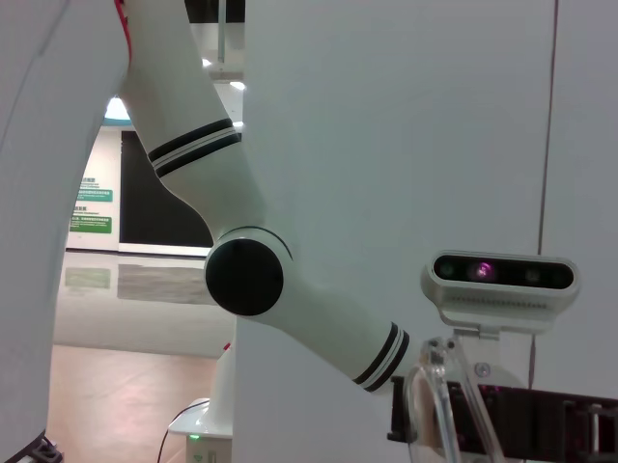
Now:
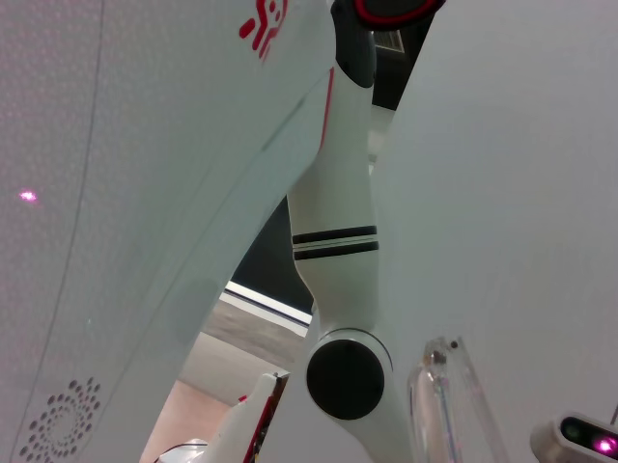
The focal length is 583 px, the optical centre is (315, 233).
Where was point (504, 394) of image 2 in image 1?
[434, 246]
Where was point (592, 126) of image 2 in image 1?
out of view
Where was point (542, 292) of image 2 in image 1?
[439, 139]
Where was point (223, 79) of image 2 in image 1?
out of view
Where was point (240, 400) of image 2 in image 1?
[225, 348]
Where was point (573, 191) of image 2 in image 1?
[438, 30]
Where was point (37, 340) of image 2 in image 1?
out of view
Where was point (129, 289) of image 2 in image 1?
out of view
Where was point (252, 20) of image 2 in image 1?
out of view
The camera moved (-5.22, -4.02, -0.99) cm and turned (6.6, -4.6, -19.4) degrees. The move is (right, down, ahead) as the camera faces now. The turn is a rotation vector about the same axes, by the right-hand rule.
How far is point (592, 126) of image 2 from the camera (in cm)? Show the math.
In image 1: out of view, so can't triangulate
Depth ≈ 73.2 cm
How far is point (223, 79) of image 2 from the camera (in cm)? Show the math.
In image 1: out of view, so can't triangulate
Depth ≈ 22.2 cm
